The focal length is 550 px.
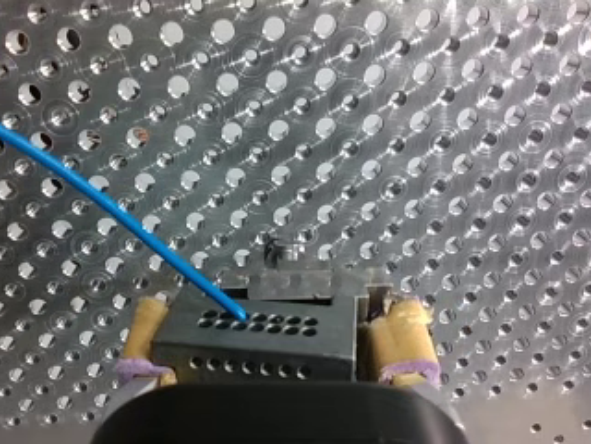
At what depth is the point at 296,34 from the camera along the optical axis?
0.221m

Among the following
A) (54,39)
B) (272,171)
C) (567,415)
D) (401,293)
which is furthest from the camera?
(567,415)

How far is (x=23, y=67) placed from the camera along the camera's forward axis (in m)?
0.216

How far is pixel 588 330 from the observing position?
29.0 centimetres

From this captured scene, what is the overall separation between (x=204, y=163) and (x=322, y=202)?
5.5 centimetres

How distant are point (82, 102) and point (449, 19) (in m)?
0.150

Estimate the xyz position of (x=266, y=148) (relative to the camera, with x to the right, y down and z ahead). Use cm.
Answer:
(-1.2, -3.1, 23.8)

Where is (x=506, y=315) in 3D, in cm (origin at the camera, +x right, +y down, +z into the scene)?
(10.6, 4.7, 28.3)

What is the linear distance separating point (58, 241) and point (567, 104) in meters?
0.229

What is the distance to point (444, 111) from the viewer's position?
239mm

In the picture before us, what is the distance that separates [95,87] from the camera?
22.2 cm

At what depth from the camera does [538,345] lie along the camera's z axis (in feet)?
0.959

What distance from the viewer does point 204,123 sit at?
231 millimetres

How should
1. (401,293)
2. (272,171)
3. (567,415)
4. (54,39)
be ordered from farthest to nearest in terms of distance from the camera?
1. (567,415)
2. (401,293)
3. (272,171)
4. (54,39)

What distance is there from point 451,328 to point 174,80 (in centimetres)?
17.9

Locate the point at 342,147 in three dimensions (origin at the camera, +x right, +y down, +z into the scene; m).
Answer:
(0.020, -0.032, 0.242)

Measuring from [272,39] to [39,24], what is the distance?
0.089 meters

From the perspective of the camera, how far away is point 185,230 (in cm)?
25.0

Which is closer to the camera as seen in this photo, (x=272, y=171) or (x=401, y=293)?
(x=272, y=171)

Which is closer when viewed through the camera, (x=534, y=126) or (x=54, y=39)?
(x=54, y=39)

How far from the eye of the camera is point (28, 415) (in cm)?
28.7

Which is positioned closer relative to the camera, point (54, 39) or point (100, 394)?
point (54, 39)

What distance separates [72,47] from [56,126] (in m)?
0.033
